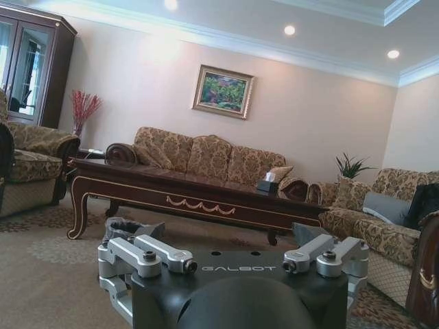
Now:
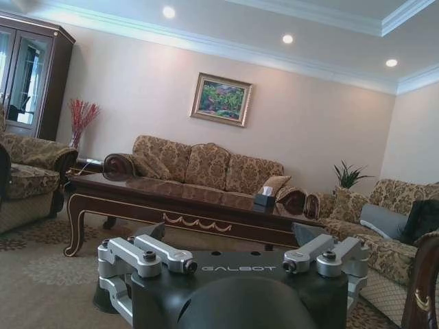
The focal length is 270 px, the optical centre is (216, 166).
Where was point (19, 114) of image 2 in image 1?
[20, 109]
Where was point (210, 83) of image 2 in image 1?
[212, 76]
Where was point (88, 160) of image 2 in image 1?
[89, 150]
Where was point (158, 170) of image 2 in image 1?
[160, 160]
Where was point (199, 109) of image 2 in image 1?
[200, 101]
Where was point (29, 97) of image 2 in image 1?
[30, 91]
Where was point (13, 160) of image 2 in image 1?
[16, 146]
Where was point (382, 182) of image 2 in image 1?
[384, 171]
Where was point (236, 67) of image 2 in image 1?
[238, 59]
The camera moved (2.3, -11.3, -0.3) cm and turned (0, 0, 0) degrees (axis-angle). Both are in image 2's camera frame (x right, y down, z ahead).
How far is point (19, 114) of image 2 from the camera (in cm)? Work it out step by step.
In image 1: (20, 109)
Lens distortion: small
Without the rotation = (20, 109) rotated by (0, 0, 0) degrees = (20, 109)
Parallax in y = 109 - 114 = -5 px, too small to triangulate
Depth by eye ≈ 345.5 cm
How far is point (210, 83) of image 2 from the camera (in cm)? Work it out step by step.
In image 1: (212, 76)
Lens distortion: small
Without the rotation = (212, 76) rotated by (0, 0, 0) degrees = (212, 76)
Parallax in y = 76 - 83 = -7 px, too small to triangulate
Depth by eye ≈ 385.4 cm
